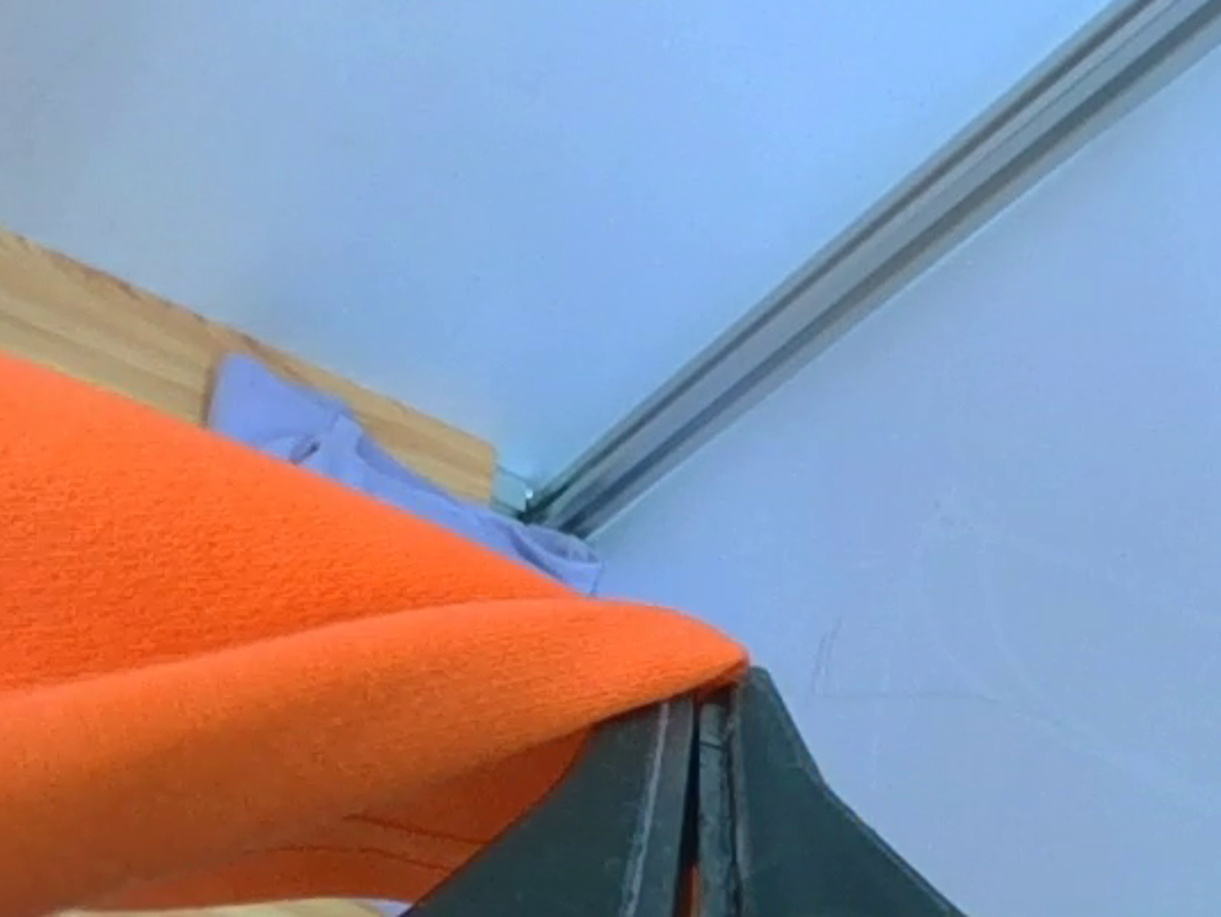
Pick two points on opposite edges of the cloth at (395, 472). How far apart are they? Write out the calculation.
Actual size ≈ 24.1 cm
Edges: (216, 385), (599, 571)
Size in pixels = √((599 − 216)² + (571 − 385)²) = 426 px
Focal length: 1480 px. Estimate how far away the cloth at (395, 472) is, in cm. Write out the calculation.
Depth = focal length × actual size / size in pixels = 1480 × 24.1 / 426 = 83.7 cm
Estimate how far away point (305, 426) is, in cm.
76.5
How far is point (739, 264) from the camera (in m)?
0.764
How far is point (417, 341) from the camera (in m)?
0.813
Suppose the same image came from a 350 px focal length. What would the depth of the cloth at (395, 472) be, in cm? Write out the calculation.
Depth = focal length × actual size / size in pixels = 350 × 24.1 / 426 = 19.8 cm
